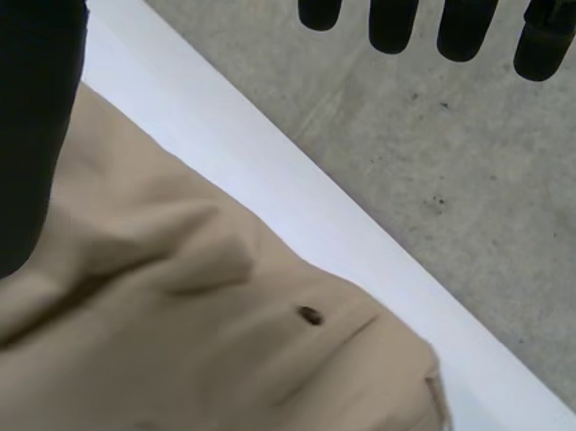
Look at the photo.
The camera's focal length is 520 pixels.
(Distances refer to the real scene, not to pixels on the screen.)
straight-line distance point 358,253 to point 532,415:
25.2cm
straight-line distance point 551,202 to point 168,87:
48.0cm
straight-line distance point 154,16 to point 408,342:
67.2cm
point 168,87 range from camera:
65.7cm
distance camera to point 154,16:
80.0cm
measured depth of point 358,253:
59.6cm
